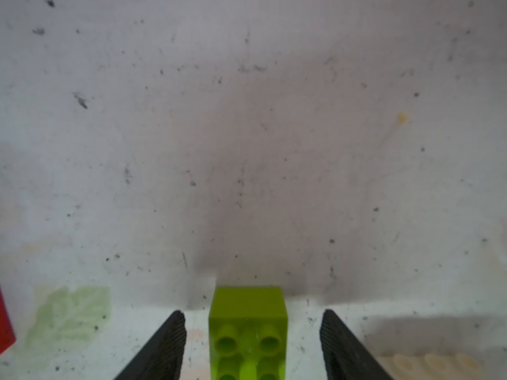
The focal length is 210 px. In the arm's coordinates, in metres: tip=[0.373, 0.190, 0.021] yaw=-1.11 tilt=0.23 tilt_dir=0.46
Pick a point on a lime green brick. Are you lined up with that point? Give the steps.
Lime green brick: pixel (249, 317)
Going straight down, the gripper lands at: (254, 320)
Error right in the picture ≈ -0.002 m
Error up in the picture ≈ 0.011 m
Picture right, in the arm's axes = (cos(yaw), sin(yaw)) = (cos(-1.11), sin(-1.11)) = (0.445, -0.896)
Picture up, in the arm's axes = (-sin(yaw), cos(yaw)) = (0.896, 0.445)
Move = error right × picture right + error up × picture up = -0.002 × (0.445, -0.896) + 0.011 × (0.896, 0.445) = (0.009, 0.007) m
Target = tip + move = (0.373, 0.190) + (0.009, 0.007) = (0.382, 0.197) m
Distance to move = √(0.009² + 0.007²) = 0.011 m
Lined up (within 0.02 m)? 0.011 < 0.02, so yes
